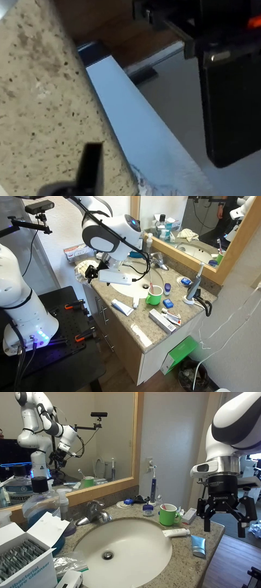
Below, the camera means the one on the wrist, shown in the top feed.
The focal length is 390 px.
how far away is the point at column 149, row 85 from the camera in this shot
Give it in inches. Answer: 57.0 in.
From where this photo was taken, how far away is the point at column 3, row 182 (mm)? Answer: 316 mm.
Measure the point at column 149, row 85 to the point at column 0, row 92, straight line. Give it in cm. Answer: 118.7 cm.
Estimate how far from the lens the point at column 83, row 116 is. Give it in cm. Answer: 31.0 cm.
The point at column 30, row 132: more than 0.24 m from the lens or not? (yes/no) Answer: Yes.
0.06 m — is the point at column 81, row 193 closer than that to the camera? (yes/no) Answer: No.
